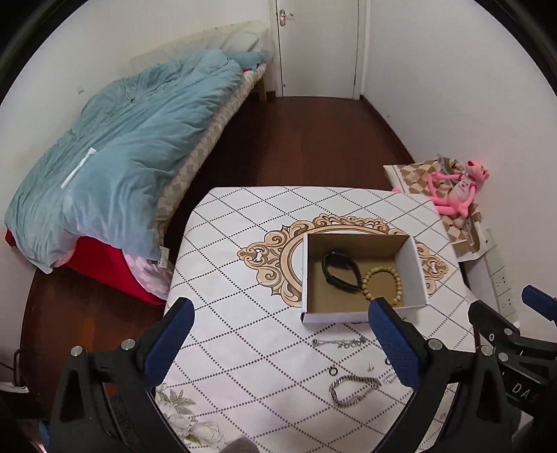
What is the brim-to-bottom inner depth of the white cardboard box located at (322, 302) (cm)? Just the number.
6.8
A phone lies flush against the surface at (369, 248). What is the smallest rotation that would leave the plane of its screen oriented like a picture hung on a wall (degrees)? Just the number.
4
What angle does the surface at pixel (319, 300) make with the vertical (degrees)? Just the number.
88
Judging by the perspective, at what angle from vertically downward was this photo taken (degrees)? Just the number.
38
